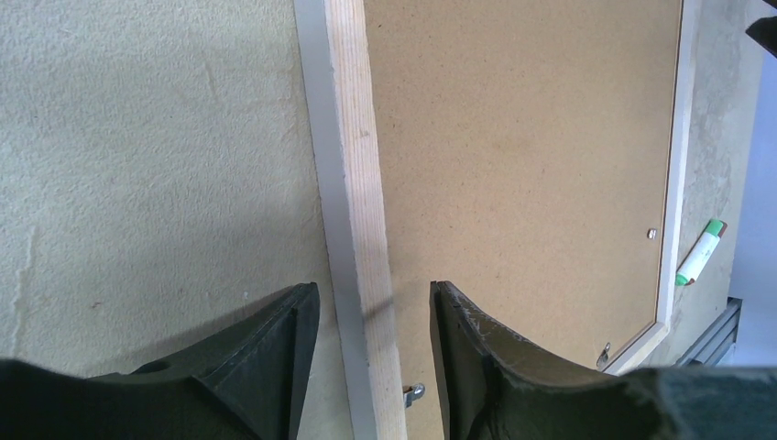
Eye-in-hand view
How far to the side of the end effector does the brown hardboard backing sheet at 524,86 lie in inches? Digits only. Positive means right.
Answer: +3.0
